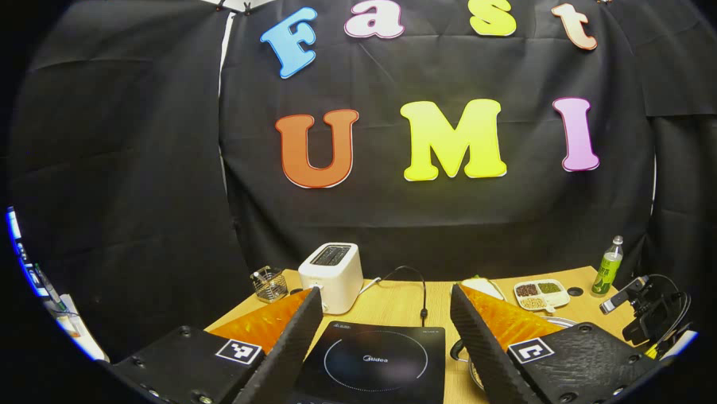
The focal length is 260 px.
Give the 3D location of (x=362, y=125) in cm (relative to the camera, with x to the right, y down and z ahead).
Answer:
(1.0, -28.5, 79.9)

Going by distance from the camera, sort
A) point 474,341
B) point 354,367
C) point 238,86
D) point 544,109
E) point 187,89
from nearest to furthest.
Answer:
point 474,341, point 354,367, point 544,109, point 187,89, point 238,86

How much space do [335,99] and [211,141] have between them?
1.665ft

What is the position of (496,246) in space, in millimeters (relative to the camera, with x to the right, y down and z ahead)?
(460, 183, 758)

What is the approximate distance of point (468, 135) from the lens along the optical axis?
731mm

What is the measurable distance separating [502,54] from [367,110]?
21.61 inches

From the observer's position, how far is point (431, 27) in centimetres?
68.2

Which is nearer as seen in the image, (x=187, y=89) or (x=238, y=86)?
(x=187, y=89)

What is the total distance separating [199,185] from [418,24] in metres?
1.04

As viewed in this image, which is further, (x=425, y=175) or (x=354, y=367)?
(x=425, y=175)

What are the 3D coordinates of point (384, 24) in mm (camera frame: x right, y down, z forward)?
(70, -739, 717)

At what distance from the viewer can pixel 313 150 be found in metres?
0.85

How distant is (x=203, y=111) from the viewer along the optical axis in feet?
2.57

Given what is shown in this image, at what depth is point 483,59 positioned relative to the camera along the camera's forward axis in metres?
0.67

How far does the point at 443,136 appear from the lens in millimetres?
752

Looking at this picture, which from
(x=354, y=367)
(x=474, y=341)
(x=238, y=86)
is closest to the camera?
(x=474, y=341)

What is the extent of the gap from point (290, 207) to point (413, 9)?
3.176 ft

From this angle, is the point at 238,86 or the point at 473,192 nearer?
the point at 473,192

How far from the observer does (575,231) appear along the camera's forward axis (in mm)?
667

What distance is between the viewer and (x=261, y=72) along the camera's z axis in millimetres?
839

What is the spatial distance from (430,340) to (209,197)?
34.18 inches

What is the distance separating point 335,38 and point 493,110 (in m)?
0.65

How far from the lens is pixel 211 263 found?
32.47 inches
